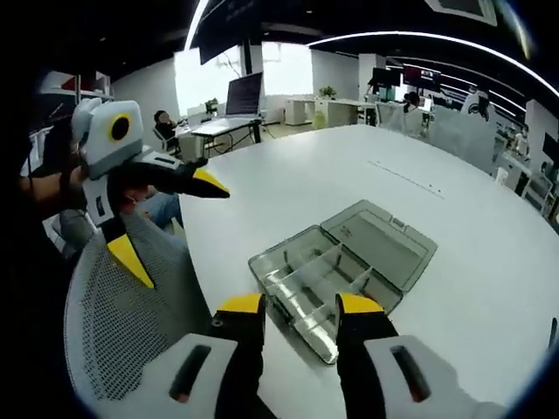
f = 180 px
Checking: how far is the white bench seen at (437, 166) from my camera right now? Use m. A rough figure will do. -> It's 0.57 m away.
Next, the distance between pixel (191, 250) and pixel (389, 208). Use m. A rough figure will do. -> Somewhere around 0.41 m.
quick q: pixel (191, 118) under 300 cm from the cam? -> Yes
